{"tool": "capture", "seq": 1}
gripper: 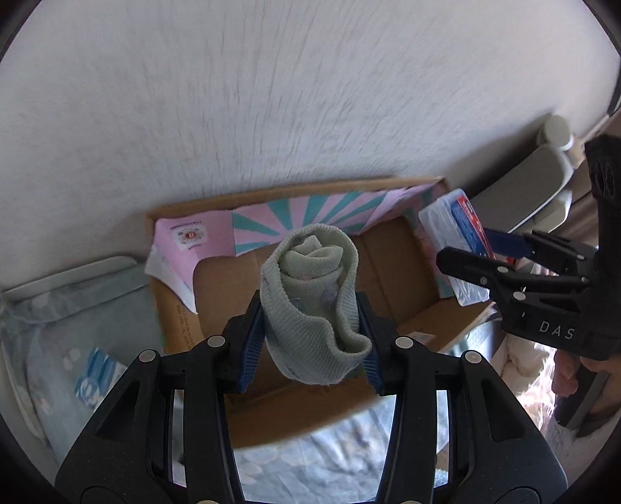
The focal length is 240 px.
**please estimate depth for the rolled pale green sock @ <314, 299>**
0.098 meters.

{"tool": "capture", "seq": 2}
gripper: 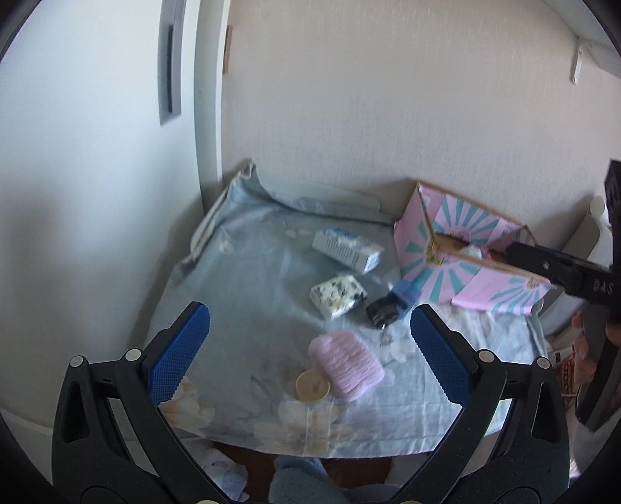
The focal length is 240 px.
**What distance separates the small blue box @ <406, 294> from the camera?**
0.311 meters.

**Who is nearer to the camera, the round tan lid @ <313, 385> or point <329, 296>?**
The round tan lid @ <313, 385>.

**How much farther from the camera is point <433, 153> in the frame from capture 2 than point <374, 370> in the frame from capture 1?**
0.274 meters.

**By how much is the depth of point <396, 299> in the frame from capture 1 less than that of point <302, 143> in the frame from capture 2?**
0.052 meters.

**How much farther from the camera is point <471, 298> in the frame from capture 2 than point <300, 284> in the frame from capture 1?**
0.229 meters.

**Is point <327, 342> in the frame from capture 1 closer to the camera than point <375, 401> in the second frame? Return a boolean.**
True

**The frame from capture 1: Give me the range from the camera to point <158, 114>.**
0.088 meters.

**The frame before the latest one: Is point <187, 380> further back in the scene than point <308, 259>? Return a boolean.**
False

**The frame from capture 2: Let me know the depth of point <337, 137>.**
0.347 meters.

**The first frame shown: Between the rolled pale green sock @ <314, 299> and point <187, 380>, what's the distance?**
0.059 meters.

